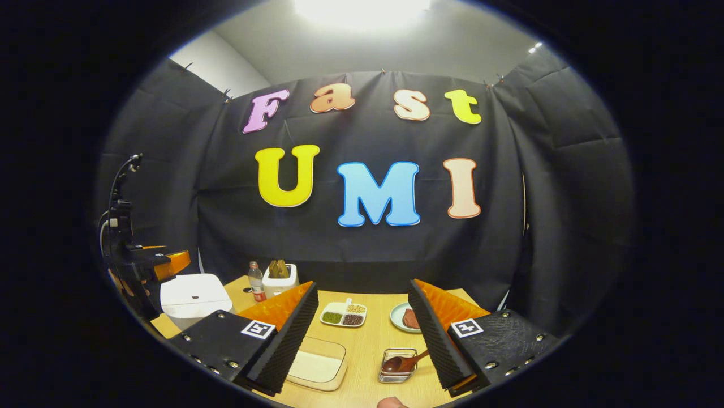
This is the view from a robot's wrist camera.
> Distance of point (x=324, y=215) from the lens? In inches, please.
About 29.9 in.
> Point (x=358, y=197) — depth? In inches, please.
About 29.7 in.
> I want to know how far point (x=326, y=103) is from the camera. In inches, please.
About 30.9 in.
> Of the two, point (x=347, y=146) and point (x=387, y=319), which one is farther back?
Point (x=347, y=146).
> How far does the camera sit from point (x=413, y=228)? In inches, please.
About 28.8 in.
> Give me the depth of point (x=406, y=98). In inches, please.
About 30.6 in.
